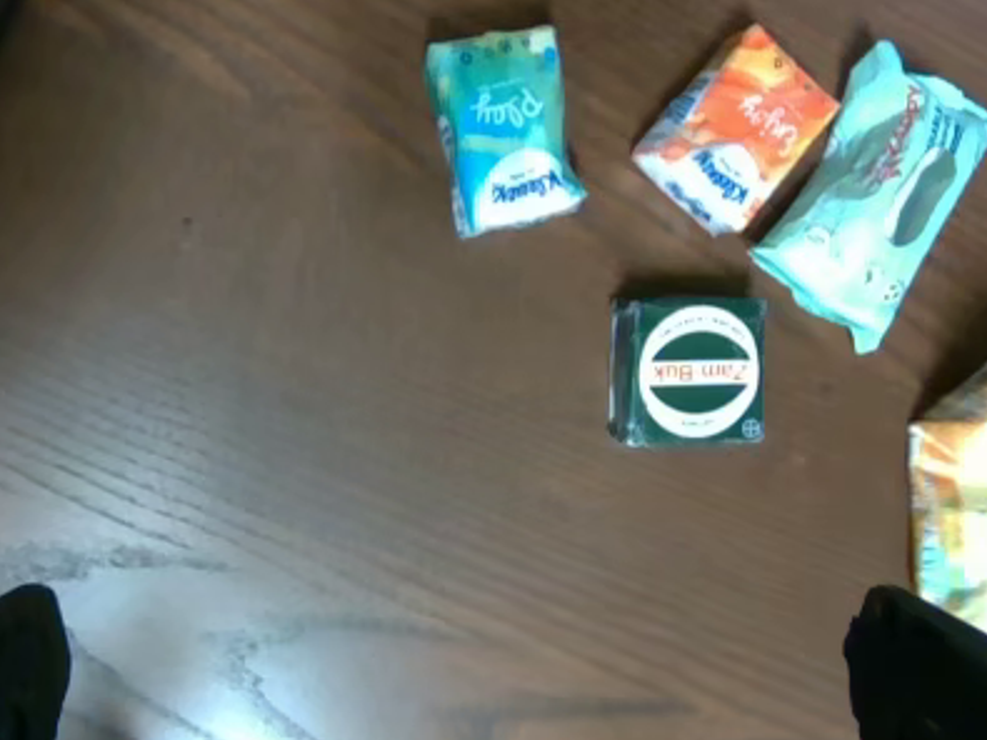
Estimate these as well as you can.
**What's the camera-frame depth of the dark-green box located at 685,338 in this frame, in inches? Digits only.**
13.4

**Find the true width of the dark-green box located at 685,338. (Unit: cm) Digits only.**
6.6

